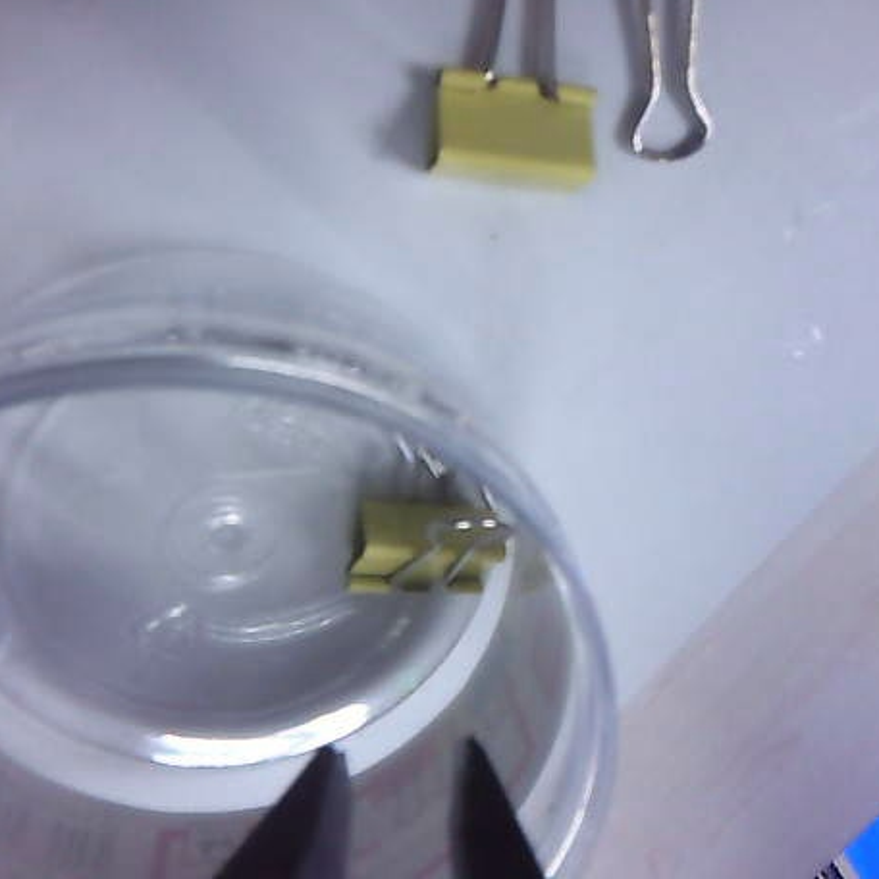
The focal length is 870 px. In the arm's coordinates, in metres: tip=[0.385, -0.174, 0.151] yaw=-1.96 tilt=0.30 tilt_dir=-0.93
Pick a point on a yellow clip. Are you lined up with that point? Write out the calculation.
Yellow clip: pixel (421, 546)
Where the gripper would land: (385, 555)
Offset right in the picture ≈ 0.006 m
Offset up in the picture ≈ 0.000 m
Picture right, in the arm's axes = (cos(yaw), sin(yaw)) = (cos(-1.96), sin(-1.96)) = (-0.379, -0.925)
Picture up, in the arm's axes = (-sin(yaw), cos(yaw)) = (0.925, -0.379)
Move = offset right × picture right + offset up × picture up = 0.006 × (-0.379, -0.925) + 0.000 × (0.925, -0.379) = (-0.002, -0.006) m
Goal = tip + move = (0.385, -0.174) + (-0.002, -0.006) = (0.383, -0.180) m
Length of the move = √((-0.002)² + (-0.006)²) = 0.006 m
Lined up (within 0.02 m)? 0.006 < 0.02, so yes
